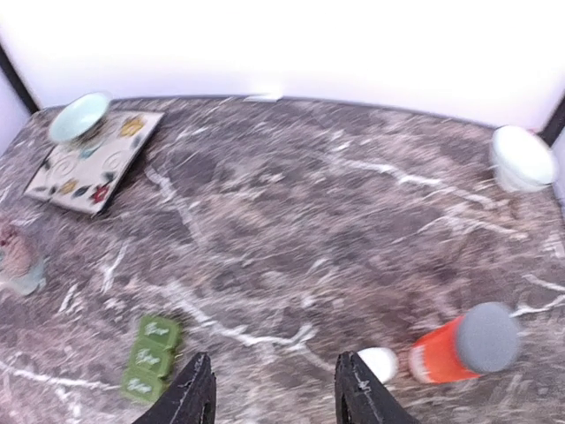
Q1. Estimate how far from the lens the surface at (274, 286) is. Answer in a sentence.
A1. The depth of the surface at (274, 286) is 30.8 centimeters.

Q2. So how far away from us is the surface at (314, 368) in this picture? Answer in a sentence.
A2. Relative to the camera, the surface at (314, 368) sits at a depth of 25.9 centimeters.

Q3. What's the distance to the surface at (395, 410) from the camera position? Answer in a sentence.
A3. The depth of the surface at (395, 410) is 5.8 centimeters.

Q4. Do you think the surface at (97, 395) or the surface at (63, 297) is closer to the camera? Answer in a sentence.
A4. Of the surface at (63, 297) and the surface at (97, 395), the one nearer the lens is the surface at (97, 395).

